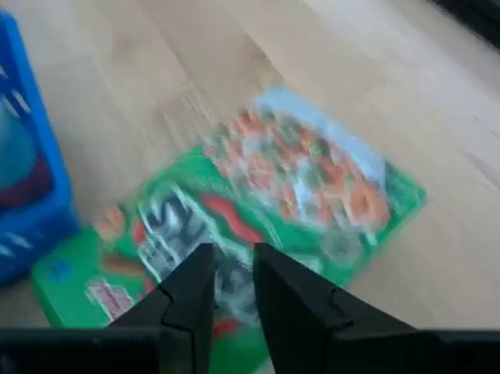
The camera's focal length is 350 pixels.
Query: How far do I shift left or right to line up with the green pouch @ (305,195)? (Unit: centimeters) Format: JSON Count right as positive.
Result: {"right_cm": 2.8}
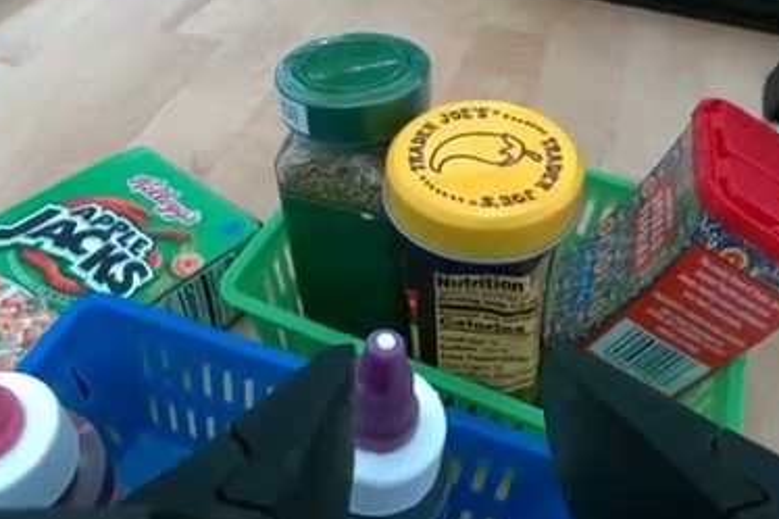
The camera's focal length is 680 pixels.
Query: How far do I shift left or right to line up with the yellow-lidded jar @ (480,215)? (Unit: centimeters) Format: JSON Use signs: + is right.
Result: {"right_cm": 1.2}
